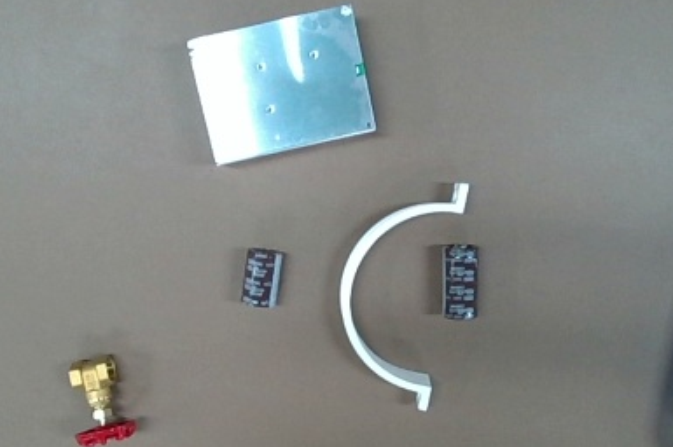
Prompt: How far off is the metal plate at (284, 82) from whoever took this picture, in centimeters? Round it. Reply in plain English.
Response: The metal plate at (284, 82) has a depth from the camera of 53 centimeters.

Prompt: Do you know how wide the metal plate at (284, 82) is, in centimeters? Round it. Reply in plain English.
Response: The metal plate at (284, 82) has a width of 13 centimeters.

Prompt: How far is it from the white curved bracket at (404, 379) over to the metal plate at (284, 82), in centimeters? Round it. Reply in plain English.
Response: The metal plate at (284, 82) lies at a distance from the white curved bracket at (404, 379) of about 27 centimeters.

Prompt: distance camera the white curved bracket
(in centimeters) Round it. Reply in plain English.
Response: Looking through the camera, the white curved bracket is about 59 centimeters away.

